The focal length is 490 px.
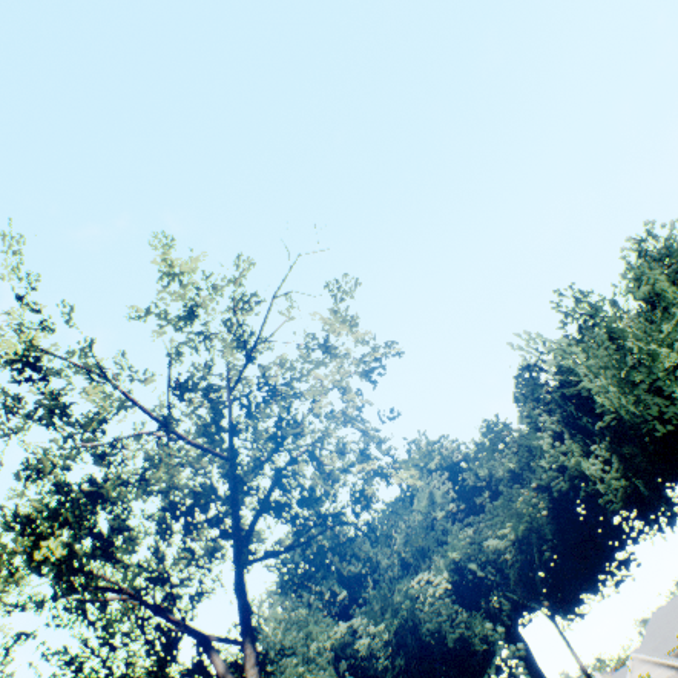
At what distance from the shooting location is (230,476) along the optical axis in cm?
1612

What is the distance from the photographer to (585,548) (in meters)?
39.5

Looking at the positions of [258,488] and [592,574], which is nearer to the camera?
[258,488]

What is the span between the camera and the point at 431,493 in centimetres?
4053

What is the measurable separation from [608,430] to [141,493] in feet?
86.3

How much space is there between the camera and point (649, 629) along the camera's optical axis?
6550 cm

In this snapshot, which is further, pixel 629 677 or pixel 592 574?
pixel 629 677

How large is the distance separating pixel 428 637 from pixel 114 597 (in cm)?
1875

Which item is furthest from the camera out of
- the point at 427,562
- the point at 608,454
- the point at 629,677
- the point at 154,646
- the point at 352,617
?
the point at 629,677

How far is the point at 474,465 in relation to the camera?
1852 inches

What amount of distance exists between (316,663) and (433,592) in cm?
974

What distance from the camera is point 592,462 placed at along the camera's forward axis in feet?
85.6

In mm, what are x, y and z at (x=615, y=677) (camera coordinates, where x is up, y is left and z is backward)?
(-46561, -37982, -58522)

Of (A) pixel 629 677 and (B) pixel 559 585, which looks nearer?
(B) pixel 559 585

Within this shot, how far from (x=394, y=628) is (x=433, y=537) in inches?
484

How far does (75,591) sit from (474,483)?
3619cm

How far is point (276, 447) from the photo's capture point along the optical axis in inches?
736

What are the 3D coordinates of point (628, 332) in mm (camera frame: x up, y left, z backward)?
(378, -20592, -32997)

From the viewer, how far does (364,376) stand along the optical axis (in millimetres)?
20529

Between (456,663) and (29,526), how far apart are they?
98.2 feet

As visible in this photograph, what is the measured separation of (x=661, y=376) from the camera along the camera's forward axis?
22064mm

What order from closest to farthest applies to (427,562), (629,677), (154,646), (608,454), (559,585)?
(154,646) → (608,454) → (427,562) → (559,585) → (629,677)

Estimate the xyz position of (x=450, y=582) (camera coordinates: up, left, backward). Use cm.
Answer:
(-1759, -802, -3278)
